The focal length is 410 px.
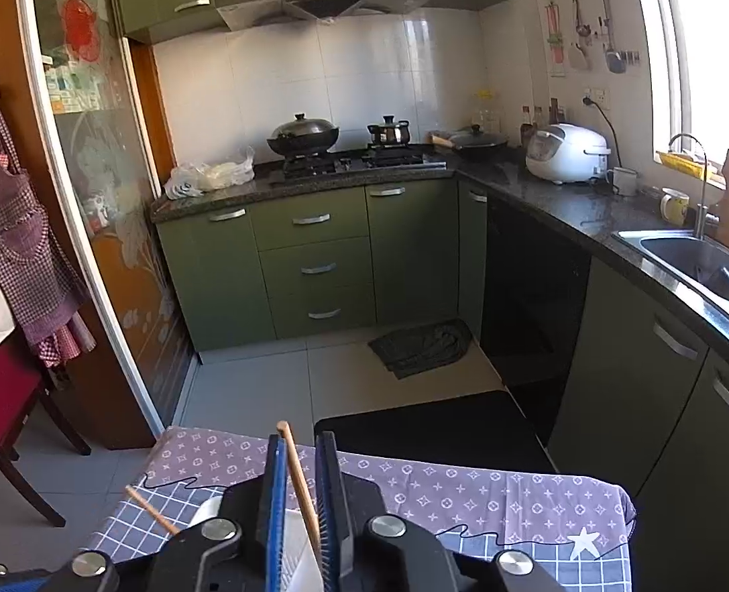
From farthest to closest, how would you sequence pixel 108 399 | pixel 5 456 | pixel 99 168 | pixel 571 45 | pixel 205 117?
pixel 205 117, pixel 571 45, pixel 108 399, pixel 99 168, pixel 5 456

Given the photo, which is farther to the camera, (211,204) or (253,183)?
(253,183)

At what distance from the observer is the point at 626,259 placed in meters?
0.752

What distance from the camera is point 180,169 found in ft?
5.541

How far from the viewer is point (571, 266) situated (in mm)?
984

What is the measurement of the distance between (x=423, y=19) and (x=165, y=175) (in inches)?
61.60

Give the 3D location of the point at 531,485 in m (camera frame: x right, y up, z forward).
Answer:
(0.197, -0.202, 0.405)

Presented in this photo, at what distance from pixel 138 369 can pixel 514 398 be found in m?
1.362

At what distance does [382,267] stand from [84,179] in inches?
48.60

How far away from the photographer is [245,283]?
1.731m

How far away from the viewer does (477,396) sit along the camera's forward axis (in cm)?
155.5

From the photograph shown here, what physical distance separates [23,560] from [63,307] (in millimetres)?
945

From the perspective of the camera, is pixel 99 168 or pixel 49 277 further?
pixel 99 168

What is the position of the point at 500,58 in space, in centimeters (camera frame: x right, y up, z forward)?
(74.9, 123.9, 181.6)

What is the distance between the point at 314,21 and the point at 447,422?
194.2 cm

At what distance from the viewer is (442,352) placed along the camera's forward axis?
71.88 inches

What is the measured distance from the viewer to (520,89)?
174.4 cm

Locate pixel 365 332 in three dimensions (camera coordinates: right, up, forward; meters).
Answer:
(0.007, -0.175, 1.972)

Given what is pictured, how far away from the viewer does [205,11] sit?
4.377 ft

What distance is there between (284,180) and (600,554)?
5.388 ft

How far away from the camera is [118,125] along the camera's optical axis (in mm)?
1316

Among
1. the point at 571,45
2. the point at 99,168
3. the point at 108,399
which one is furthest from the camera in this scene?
the point at 571,45

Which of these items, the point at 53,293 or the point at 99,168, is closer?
the point at 53,293
